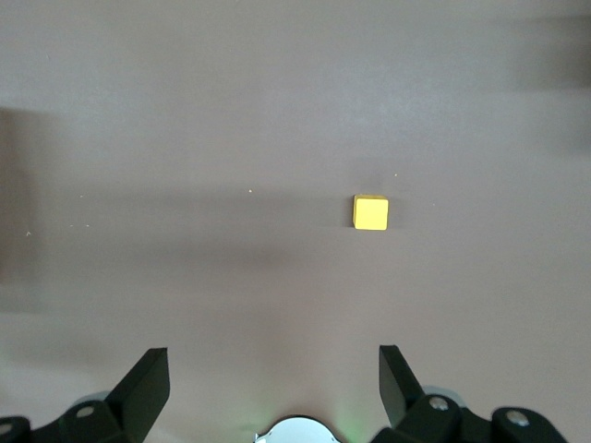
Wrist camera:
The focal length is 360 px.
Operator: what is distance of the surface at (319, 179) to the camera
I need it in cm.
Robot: 60.7
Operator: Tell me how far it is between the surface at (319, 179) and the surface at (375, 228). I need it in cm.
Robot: 12.6
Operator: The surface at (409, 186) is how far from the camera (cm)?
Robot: 59.6
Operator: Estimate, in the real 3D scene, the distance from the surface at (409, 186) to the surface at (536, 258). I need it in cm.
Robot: 25.3
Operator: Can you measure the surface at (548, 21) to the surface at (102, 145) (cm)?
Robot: 74.0
